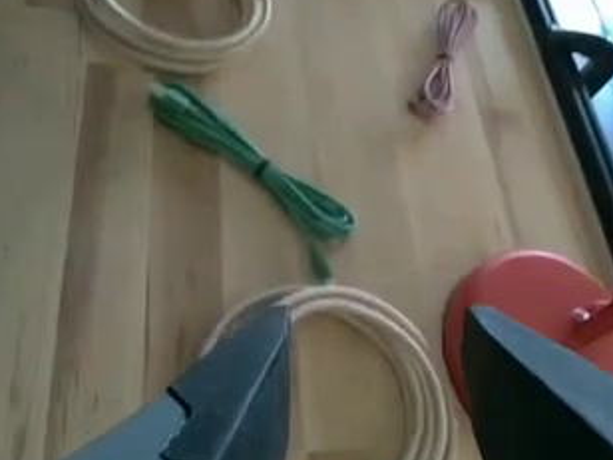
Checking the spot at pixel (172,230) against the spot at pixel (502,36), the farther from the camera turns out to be the spot at pixel (502,36).
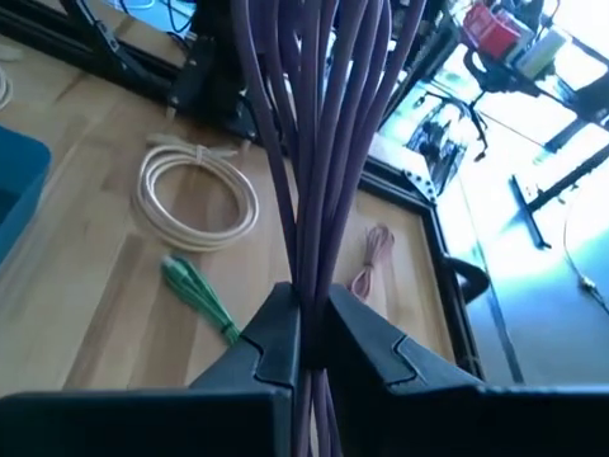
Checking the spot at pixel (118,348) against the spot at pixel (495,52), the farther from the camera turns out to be the spot at pixel (495,52).
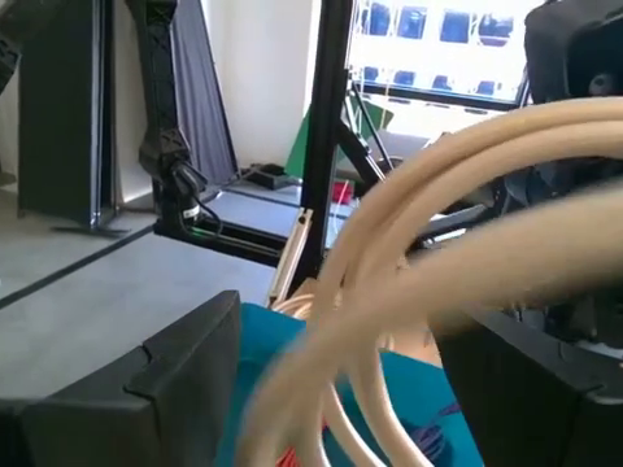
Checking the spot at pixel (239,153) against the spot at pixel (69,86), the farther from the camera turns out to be the spot at pixel (239,153).
